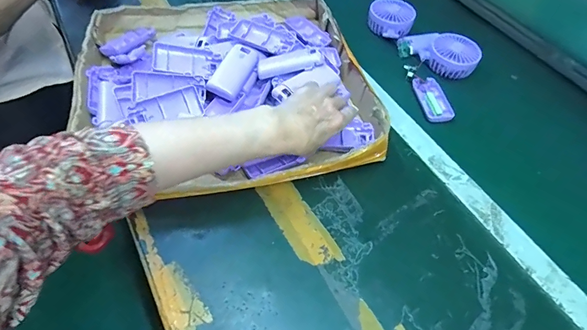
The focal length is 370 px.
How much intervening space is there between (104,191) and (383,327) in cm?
31.1

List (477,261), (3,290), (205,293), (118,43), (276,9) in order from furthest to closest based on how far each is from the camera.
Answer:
1. (276,9)
2. (118,43)
3. (477,261)
4. (205,293)
5. (3,290)

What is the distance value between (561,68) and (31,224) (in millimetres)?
897

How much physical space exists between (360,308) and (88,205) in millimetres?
293

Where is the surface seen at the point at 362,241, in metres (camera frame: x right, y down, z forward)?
(0.087, 0.095, 0.464)

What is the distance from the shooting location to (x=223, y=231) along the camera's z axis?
1.500 feet

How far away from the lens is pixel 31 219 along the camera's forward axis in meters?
0.236

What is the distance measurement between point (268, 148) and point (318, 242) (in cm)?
14.9

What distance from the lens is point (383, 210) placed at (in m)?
0.493

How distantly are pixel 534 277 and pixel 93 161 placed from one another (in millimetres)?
495

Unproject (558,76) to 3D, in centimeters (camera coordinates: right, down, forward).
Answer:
(52.5, -17.6, 73.8)

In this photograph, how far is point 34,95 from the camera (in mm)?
807

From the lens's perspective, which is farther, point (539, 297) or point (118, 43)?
point (118, 43)

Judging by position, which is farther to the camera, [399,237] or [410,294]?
[399,237]

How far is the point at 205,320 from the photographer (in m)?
0.391

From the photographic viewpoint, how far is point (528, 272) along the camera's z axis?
456mm

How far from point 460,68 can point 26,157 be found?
66.4 centimetres

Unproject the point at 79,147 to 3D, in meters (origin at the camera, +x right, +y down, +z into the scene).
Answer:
(-0.159, -0.013, 0.277)

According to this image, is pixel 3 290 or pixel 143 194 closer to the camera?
pixel 3 290

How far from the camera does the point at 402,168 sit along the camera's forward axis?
53.7cm

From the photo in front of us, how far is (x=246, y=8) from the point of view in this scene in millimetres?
702

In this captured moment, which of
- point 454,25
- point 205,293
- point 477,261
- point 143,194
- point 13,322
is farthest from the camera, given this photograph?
point 454,25

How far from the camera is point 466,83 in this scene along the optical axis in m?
0.677
